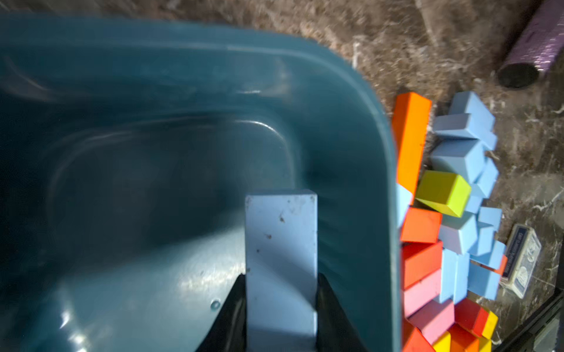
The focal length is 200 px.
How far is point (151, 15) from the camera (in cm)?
9.9
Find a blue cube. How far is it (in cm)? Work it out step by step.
Position in the image: (457, 157)
Opposite edges: (452, 172), (465, 140)
Apparent size = √((465 − 452)² + (172 − 140)²) = 35 px
Real size ≈ 3.3 cm
Depth = focal length × real size / apparent size = 200 × 3.3 / 35 = 18.9 cm
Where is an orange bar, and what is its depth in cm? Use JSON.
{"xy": [421, 224], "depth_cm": 18.9}
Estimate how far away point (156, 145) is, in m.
0.104
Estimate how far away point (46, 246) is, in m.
0.089
